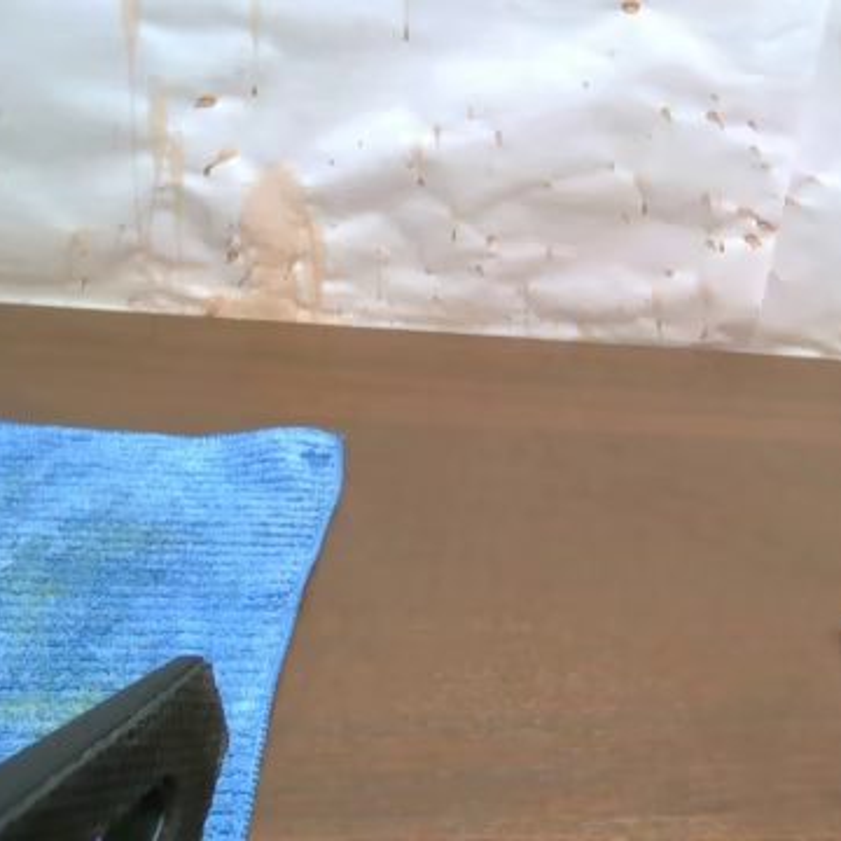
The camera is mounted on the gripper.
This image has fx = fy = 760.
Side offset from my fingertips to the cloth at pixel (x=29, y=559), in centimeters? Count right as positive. -23.6
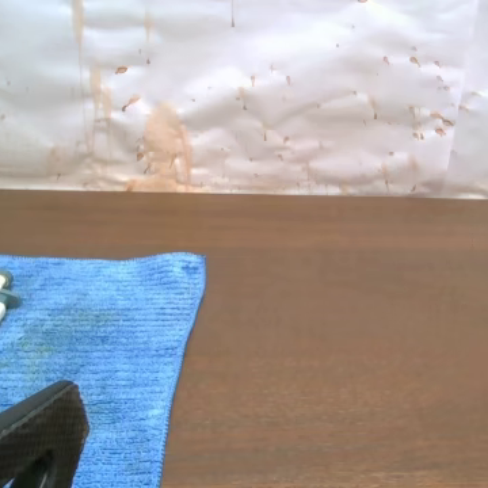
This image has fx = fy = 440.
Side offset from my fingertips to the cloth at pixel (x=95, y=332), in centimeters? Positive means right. -16.8
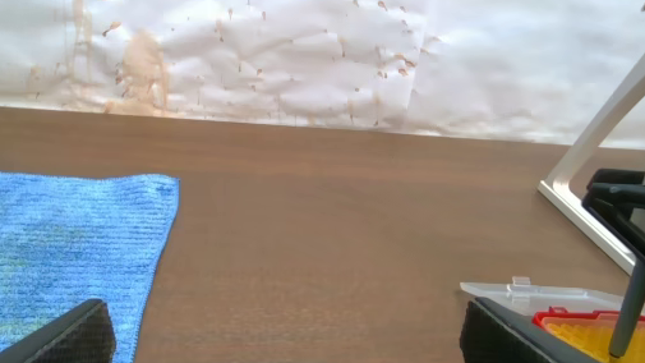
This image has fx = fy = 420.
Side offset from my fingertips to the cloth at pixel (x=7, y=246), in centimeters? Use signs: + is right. -23.7
